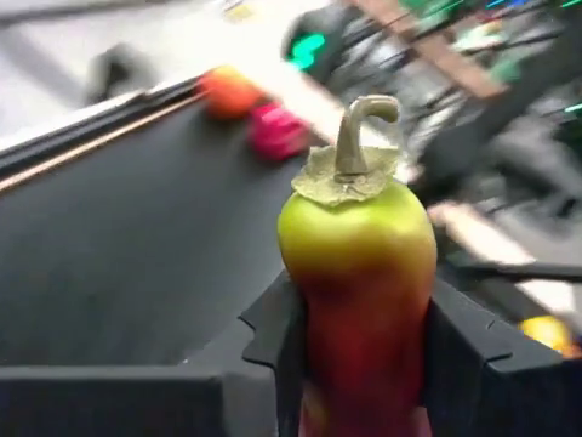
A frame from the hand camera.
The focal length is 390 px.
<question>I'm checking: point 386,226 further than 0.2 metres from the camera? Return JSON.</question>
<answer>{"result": false}</answer>
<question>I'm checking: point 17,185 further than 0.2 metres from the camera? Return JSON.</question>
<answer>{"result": true}</answer>
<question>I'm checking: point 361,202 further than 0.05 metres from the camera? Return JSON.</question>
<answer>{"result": true}</answer>
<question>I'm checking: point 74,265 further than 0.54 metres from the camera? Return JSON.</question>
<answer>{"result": false}</answer>
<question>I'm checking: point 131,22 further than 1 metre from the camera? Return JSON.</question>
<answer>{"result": true}</answer>
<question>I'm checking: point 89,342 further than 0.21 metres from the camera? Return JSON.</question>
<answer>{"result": true}</answer>
